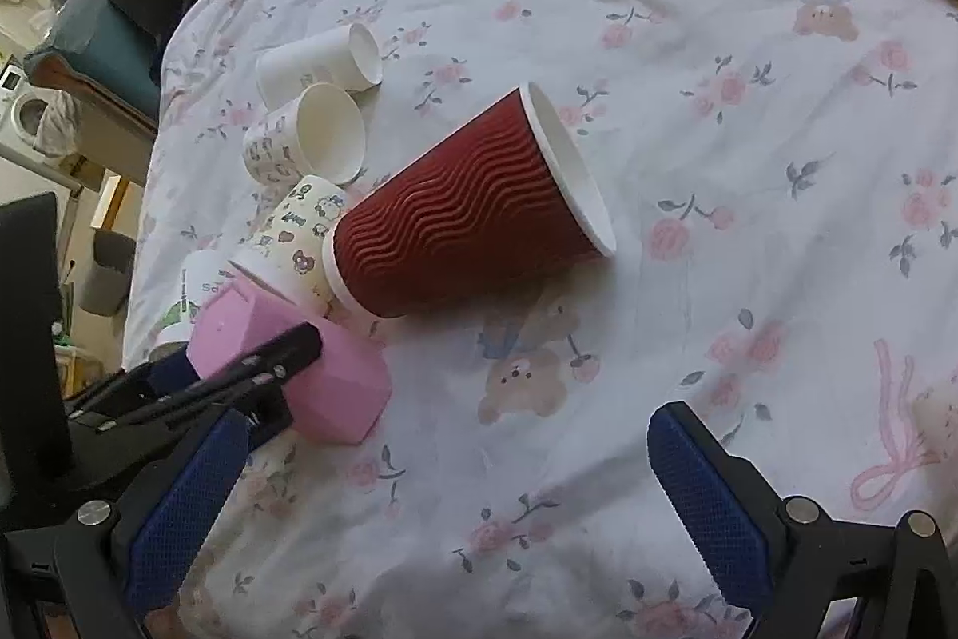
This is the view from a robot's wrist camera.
* **the red corrugated paper cup seen at (504, 203) breadth (cm):** 7
* **the red corrugated paper cup seen at (504, 203) long side (cm):** 14
* **camera depth of the red corrugated paper cup seen at (504, 203) (cm):** 19
* **real distance the red corrugated paper cup seen at (504, 203) to the pink hexagonal cup seen at (339, 394) (cm):** 13
